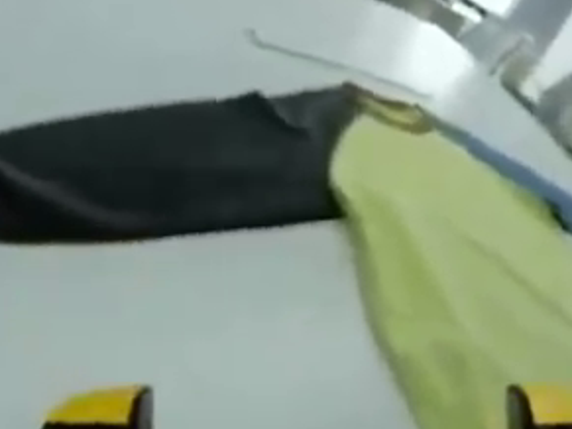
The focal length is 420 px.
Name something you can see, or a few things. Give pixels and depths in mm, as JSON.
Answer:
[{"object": "plain yellow-green cloth garment", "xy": [478, 284], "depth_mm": 300}, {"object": "dark charcoal-grey cloth garment", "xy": [122, 166], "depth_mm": 239}, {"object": "blue strip", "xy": [549, 195], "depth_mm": 512}]

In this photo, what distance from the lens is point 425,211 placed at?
0.337m

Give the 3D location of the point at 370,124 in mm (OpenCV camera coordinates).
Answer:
(84, -90, 409)

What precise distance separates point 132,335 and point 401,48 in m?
0.743

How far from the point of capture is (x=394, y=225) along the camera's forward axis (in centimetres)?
30.1

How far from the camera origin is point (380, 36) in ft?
2.419

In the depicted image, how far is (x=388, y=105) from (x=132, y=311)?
1.250 ft

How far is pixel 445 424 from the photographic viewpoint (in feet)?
0.648

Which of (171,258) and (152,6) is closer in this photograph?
(171,258)

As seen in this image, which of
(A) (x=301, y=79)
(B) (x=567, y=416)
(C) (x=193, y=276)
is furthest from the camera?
(A) (x=301, y=79)

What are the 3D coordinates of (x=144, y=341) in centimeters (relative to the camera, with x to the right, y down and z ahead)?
(-6.4, 5.6, 17.5)

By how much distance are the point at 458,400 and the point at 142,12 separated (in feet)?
1.563

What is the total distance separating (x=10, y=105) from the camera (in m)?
0.239

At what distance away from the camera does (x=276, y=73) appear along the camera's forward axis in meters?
0.422

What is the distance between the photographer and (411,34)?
0.891m

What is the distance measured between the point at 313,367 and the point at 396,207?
6.40 inches

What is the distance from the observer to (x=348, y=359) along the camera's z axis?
21.0cm

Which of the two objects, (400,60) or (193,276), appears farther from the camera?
(400,60)
